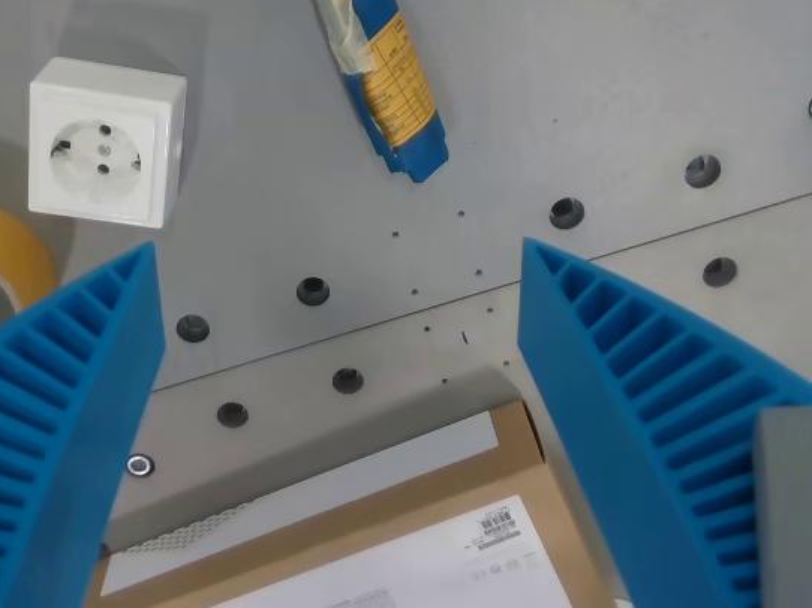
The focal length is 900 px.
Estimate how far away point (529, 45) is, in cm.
43.8
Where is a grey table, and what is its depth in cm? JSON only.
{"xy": [573, 24], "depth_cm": 43.4}
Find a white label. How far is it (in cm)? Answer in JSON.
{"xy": [453, 541], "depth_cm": 48.4}
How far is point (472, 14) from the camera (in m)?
0.431
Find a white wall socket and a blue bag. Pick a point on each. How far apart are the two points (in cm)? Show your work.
White wall socket: pixel (104, 141), depth ≈ 41.9 cm
Blue bag: pixel (370, 39), depth ≈ 40.4 cm
Difference across the image ≈ 13.0 cm
Depth difference = 41.9 − 40.4 = 1.5 cm
Total distance = √(difference across the image² + depth difference²) = √(13.0² + 1.5²) = 13.1 cm
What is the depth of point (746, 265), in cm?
49.3
